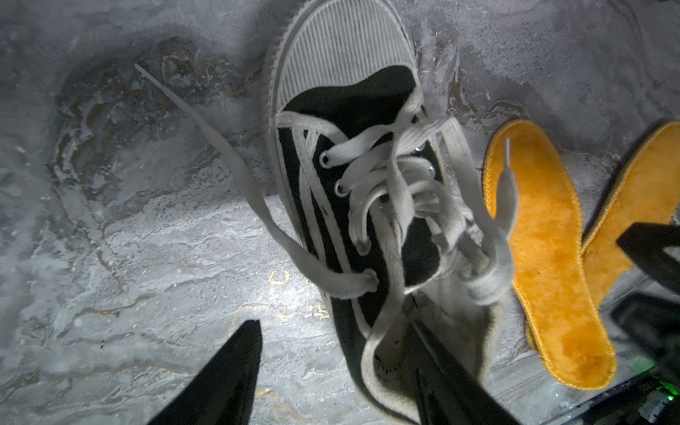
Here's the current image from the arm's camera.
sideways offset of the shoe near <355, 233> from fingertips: right 1.1cm
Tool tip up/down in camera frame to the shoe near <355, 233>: up
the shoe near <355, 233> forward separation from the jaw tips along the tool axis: 3.9cm
